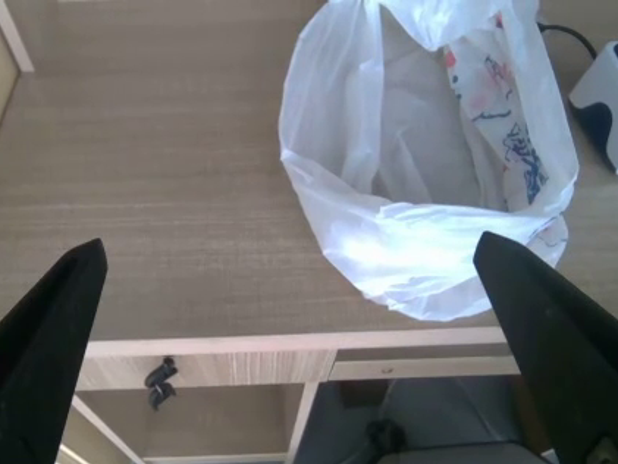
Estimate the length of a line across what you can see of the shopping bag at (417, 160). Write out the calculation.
Actual size ≈ 20.7 cm
Edges: (281, 160), (577, 160)
Size in the image = 577 - 281 = 296 px
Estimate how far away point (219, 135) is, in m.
0.463
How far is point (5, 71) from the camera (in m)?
0.486
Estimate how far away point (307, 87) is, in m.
0.438
